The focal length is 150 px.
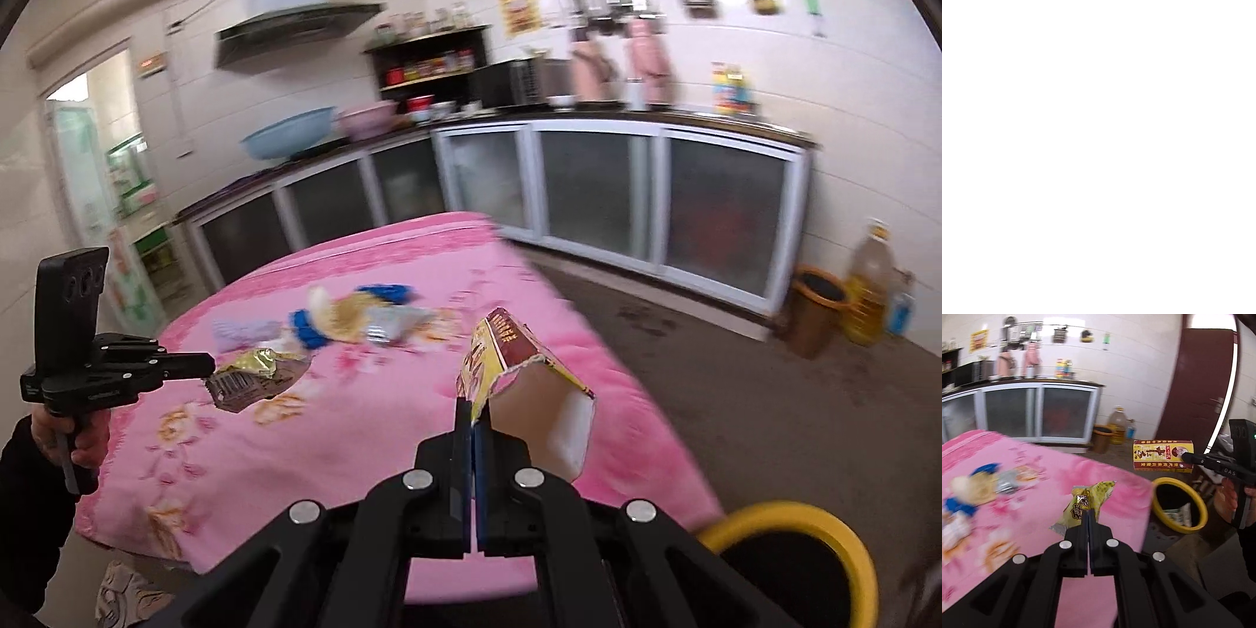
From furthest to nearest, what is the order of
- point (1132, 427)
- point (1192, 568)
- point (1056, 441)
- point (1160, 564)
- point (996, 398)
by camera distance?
point (1132, 427) > point (1056, 441) > point (996, 398) > point (1192, 568) > point (1160, 564)

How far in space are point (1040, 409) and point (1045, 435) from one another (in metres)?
0.27

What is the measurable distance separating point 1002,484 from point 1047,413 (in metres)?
1.09

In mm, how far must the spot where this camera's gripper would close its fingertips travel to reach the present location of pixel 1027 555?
161

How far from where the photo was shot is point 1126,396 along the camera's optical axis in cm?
179.1

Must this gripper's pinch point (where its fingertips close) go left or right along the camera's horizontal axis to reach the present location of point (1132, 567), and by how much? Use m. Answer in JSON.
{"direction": "right", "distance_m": 0.028}

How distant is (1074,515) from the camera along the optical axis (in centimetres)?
13.9

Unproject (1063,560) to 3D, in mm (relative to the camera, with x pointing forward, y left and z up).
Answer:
(66, 18, -47)

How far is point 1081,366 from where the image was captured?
142.3cm

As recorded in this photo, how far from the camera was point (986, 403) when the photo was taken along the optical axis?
940mm

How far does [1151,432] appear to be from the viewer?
2235 millimetres

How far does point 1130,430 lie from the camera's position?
6.492ft

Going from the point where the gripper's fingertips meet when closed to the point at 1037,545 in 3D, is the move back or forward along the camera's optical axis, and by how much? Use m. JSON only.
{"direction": "forward", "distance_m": 0.089}

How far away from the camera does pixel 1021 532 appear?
230 mm

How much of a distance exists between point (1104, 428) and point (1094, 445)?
26.4cm

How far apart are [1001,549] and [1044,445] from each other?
1.30m

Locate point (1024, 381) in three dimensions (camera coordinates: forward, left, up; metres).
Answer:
(0.952, 0.591, 0.757)

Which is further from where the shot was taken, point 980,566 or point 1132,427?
point 1132,427

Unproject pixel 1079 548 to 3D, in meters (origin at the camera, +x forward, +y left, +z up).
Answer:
(0.076, 0.010, -0.044)

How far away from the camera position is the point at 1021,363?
1.16 metres

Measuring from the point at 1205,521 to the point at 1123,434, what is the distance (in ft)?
5.30

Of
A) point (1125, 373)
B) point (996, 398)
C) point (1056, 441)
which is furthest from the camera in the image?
point (1125, 373)

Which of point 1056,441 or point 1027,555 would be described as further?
point 1056,441

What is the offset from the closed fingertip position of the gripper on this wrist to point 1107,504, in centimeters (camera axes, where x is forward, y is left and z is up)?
(20.9, -3.2, -3.7)

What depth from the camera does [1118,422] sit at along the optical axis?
179.2 centimetres

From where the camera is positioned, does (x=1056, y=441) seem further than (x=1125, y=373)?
No

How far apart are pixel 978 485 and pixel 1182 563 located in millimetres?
1152
